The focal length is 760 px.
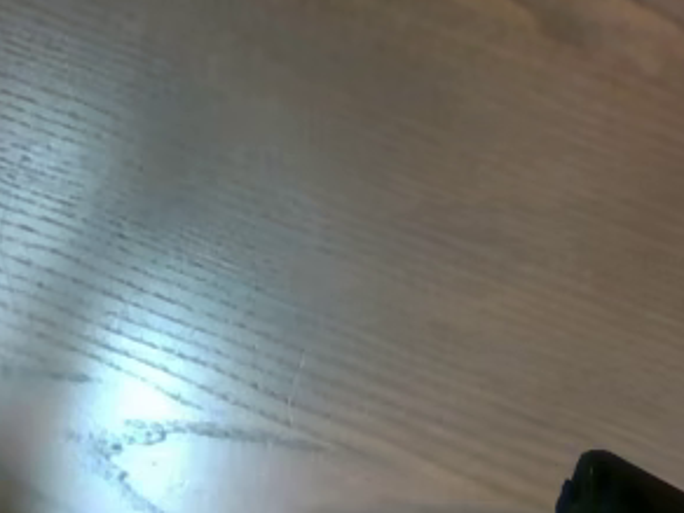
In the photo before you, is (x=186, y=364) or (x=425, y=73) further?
(x=186, y=364)

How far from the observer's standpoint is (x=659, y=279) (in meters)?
0.316

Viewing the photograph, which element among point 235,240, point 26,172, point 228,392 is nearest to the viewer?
point 26,172

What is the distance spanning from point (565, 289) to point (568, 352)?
28 mm

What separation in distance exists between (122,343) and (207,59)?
11.6 centimetres

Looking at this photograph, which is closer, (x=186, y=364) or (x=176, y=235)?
(x=176, y=235)

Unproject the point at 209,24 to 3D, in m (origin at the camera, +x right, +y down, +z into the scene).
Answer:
(-0.044, -0.077, 0.248)

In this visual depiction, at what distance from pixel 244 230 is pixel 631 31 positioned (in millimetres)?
146

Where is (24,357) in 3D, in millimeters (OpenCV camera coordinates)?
(-126, 41, 287)

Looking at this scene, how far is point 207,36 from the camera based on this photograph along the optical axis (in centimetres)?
24.9

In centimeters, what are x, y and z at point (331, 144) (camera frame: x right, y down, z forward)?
(-0.5, -4.0, 27.2)

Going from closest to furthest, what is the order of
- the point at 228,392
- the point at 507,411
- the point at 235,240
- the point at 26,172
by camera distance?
1. the point at 26,172
2. the point at 235,240
3. the point at 228,392
4. the point at 507,411

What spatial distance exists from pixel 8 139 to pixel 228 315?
0.106 metres

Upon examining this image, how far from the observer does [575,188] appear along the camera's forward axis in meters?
0.295

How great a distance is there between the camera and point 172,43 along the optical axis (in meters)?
0.248

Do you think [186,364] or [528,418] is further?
[528,418]

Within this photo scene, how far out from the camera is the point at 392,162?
279 mm

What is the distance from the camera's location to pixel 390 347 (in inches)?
12.25

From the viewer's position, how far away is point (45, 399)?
0.297 meters

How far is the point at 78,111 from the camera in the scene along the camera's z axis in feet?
0.827

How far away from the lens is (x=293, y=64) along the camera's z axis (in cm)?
25.9
